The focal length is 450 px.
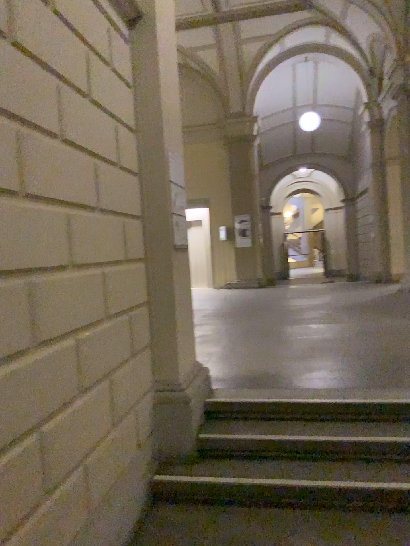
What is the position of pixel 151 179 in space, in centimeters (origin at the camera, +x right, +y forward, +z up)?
(-36, 311, 60)

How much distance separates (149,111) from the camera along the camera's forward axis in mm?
3088

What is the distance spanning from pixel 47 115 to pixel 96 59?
0.73 m

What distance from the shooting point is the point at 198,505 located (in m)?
2.67

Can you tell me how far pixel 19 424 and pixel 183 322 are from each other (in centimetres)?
180

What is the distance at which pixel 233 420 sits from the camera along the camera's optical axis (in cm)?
326

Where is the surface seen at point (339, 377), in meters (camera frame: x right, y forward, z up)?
(1.11, 3.72, -0.91)

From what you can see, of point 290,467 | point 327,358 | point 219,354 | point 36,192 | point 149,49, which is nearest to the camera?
point 36,192

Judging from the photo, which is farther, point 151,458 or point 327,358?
point 327,358

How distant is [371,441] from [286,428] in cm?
55

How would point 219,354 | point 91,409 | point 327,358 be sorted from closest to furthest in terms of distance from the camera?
1. point 91,409
2. point 327,358
3. point 219,354

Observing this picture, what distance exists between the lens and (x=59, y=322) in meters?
1.88

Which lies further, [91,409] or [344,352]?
[344,352]

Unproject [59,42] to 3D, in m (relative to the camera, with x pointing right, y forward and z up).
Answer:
(-0.64, 2.00, 0.99)

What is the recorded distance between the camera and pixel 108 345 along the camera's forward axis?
2393mm

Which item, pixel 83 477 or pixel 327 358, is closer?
pixel 83 477

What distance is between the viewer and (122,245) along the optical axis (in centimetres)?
266

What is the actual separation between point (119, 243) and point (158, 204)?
640mm

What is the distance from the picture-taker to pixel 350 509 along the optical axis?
2535 millimetres

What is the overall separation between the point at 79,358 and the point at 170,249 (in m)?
1.35

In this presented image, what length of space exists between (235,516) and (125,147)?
2247mm

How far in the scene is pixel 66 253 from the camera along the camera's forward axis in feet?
6.45

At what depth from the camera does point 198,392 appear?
11.3 feet
